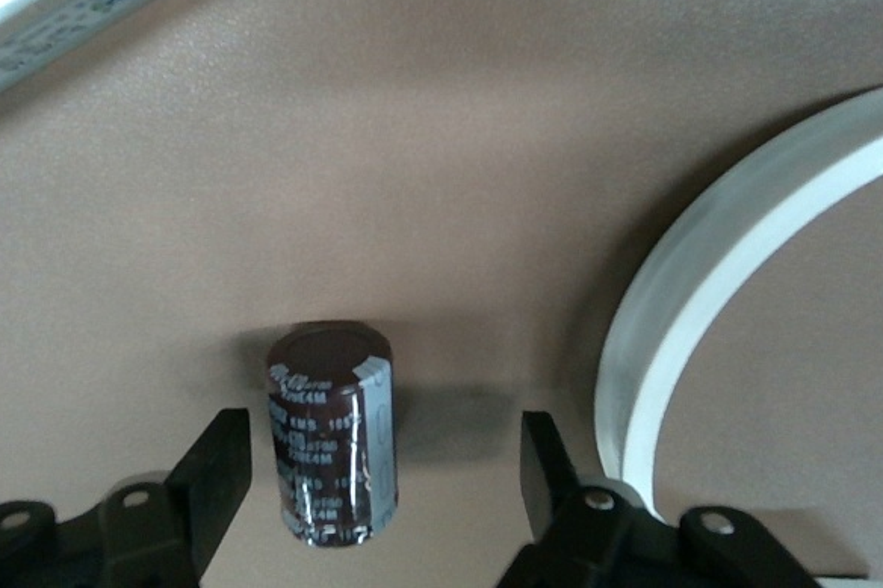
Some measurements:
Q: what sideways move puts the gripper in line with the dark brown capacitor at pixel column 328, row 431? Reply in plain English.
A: It's 0.010 m left.
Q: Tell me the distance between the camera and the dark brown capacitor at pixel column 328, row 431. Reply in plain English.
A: It's 0.127 m away.
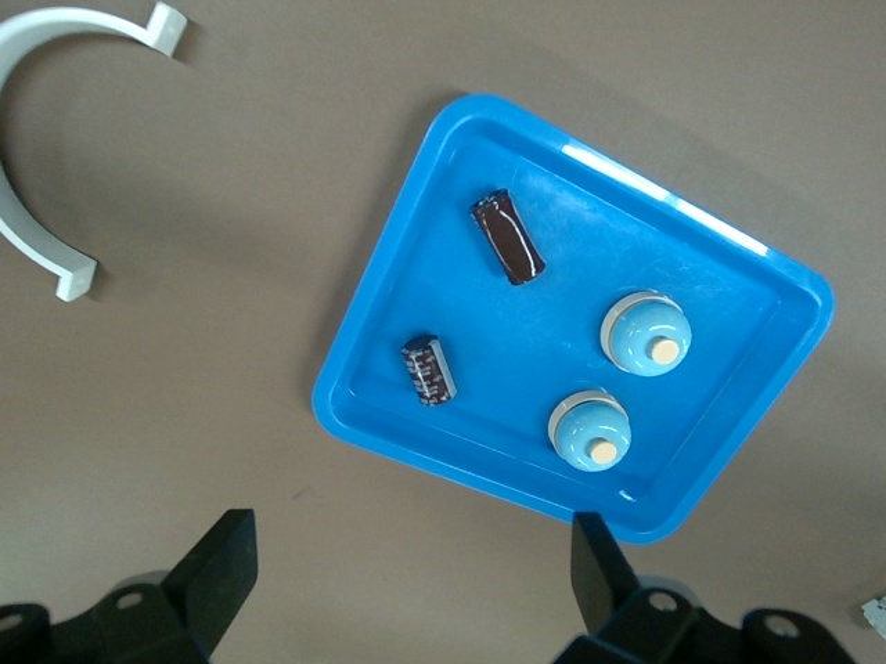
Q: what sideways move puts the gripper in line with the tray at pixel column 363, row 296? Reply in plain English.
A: It's 0.047 m left.
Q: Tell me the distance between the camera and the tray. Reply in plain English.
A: It's 0.362 m away.
